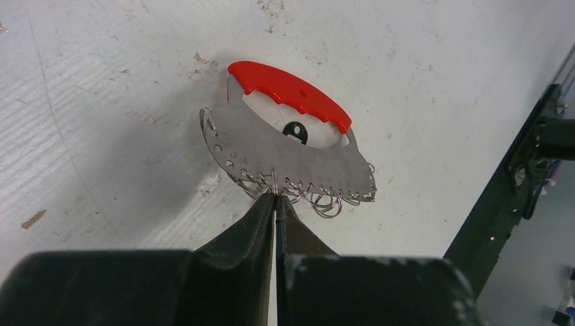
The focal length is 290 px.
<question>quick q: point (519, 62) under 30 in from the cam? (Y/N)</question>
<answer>Y</answer>
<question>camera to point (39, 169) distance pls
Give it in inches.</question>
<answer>I'd estimate 6 in.</answer>
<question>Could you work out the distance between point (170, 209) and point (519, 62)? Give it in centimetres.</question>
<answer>About 49 cm apart.</answer>
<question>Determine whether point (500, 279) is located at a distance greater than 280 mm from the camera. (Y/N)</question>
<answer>Y</answer>
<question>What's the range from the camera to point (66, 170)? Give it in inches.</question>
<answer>Roughly 6 in from the viewpoint.</answer>
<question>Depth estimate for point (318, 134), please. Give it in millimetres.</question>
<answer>Maybe 238 mm.</answer>
